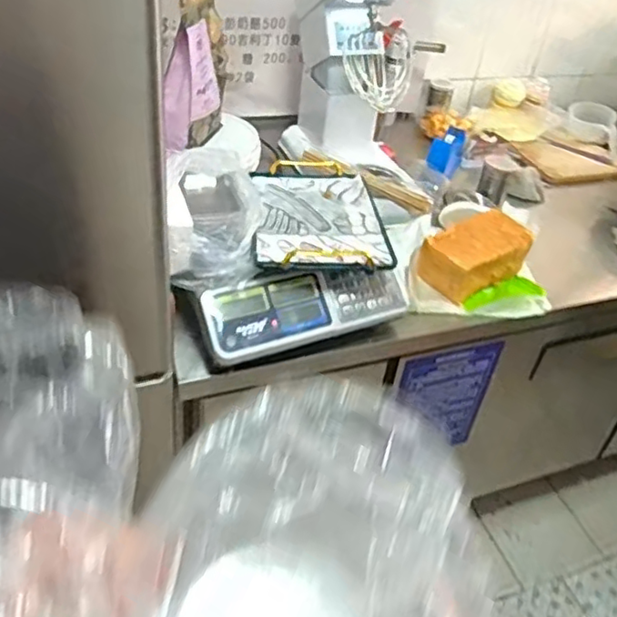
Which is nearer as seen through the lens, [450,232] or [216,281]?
[216,281]

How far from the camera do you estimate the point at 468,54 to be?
1.607m

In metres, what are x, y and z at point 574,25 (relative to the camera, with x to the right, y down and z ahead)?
(0.771, -0.820, 1.686)

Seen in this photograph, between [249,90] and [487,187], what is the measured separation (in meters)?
0.616

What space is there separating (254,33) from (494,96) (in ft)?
2.398

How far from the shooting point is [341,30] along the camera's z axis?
118.2 centimetres

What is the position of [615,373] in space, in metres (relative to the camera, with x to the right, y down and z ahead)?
(0.727, 0.146, 1.484)

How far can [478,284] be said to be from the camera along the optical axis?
1072mm

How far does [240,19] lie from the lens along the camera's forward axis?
53.43 inches

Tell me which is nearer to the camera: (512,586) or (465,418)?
(465,418)

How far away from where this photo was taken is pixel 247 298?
0.903 meters

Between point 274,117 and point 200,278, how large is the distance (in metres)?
0.739

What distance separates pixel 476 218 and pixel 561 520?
36.92 inches

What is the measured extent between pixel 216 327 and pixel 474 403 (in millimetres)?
596

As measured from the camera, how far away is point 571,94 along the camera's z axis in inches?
72.55

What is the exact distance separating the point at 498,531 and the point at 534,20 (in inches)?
53.91

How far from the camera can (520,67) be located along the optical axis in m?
1.723

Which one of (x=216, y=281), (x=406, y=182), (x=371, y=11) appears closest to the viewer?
(x=216, y=281)

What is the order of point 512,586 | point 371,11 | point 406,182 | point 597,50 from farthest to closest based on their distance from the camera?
point 597,50 > point 512,586 > point 406,182 > point 371,11

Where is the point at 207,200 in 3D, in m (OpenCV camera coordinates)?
(-0.182, -0.198, 1.097)

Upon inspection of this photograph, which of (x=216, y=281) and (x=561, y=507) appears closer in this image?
(x=216, y=281)

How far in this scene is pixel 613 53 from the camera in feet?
5.904

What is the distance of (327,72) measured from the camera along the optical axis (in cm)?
124.9
